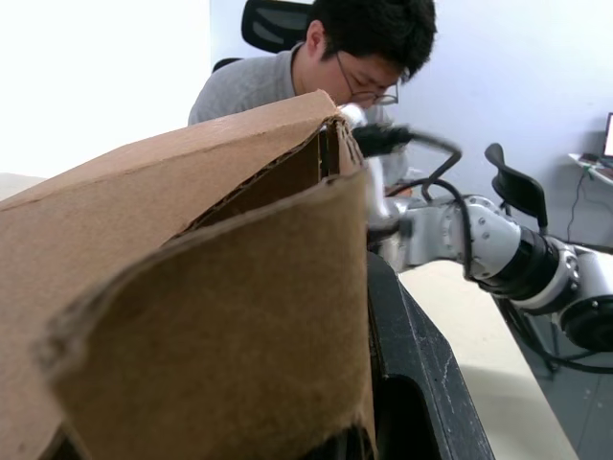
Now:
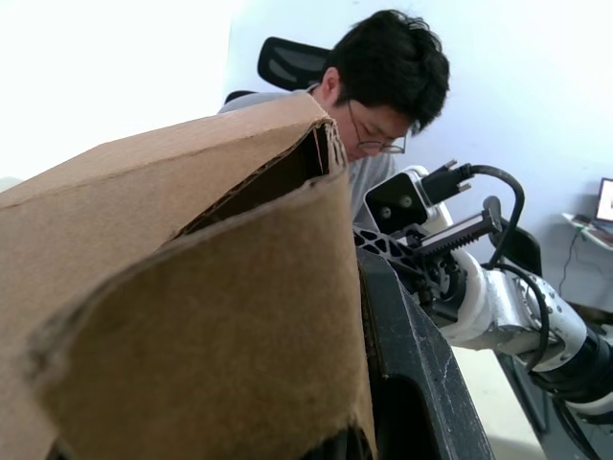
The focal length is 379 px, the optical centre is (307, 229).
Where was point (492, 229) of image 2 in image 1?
moved
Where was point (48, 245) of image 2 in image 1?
moved
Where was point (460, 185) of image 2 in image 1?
moved
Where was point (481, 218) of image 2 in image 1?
moved
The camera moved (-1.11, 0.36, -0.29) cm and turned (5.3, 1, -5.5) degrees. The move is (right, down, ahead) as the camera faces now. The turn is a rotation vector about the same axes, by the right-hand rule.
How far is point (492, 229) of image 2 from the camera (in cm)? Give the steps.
In image 1: it moved, so can't triangulate
Estimated depth ≈ 21.6 cm
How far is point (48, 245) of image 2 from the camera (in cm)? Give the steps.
In image 1: it moved, so can't triangulate
Estimated depth ≈ 6.3 cm
